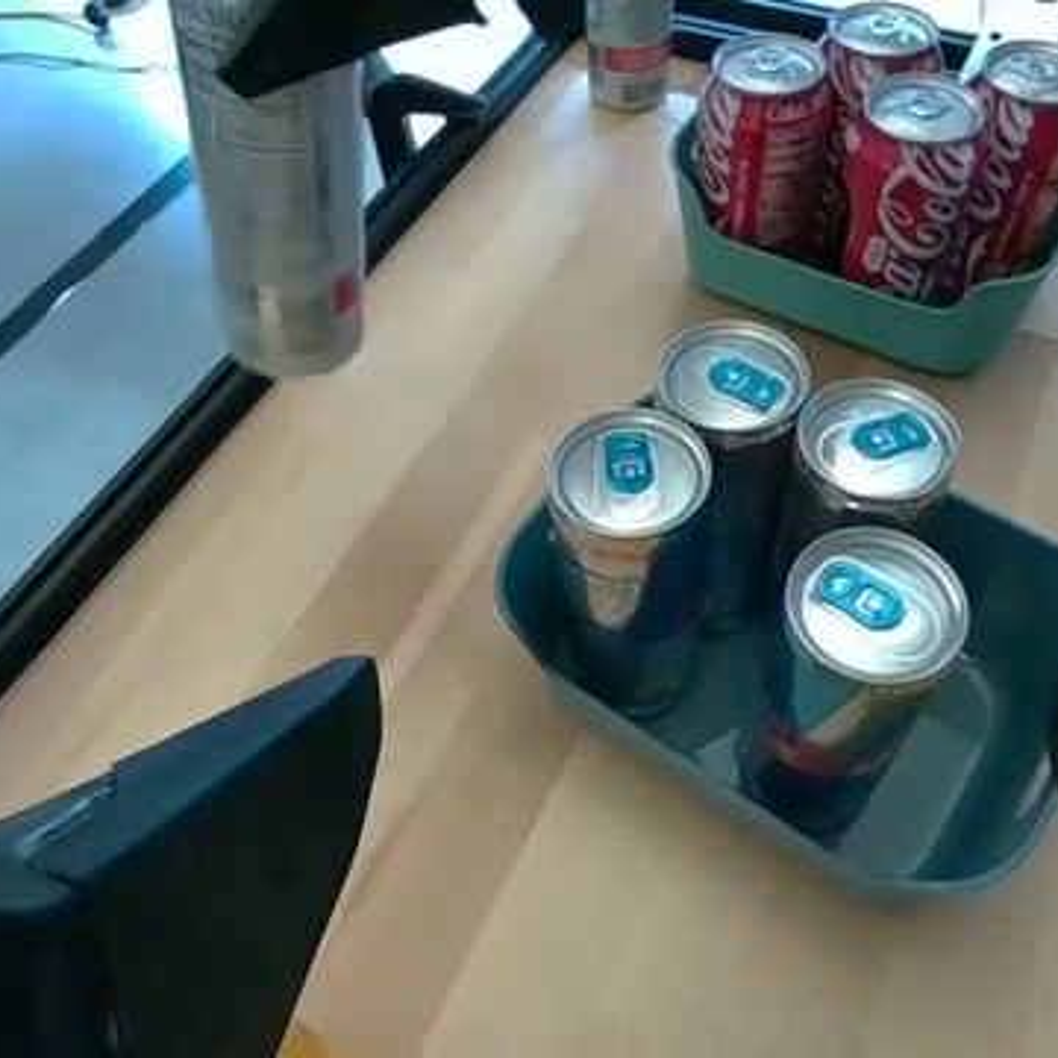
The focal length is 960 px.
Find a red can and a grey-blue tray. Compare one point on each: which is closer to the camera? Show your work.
Red can: pixel (768, 86), depth: about 45.3 cm
Grey-blue tray: pixel (944, 833), depth: about 36.9 cm
Depths: 36.9 < 45.3
Closer: grey-blue tray
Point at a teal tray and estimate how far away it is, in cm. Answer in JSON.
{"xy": [936, 339], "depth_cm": 48.9}
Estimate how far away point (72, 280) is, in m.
1.909
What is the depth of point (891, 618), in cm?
27.3
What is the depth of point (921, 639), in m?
0.270
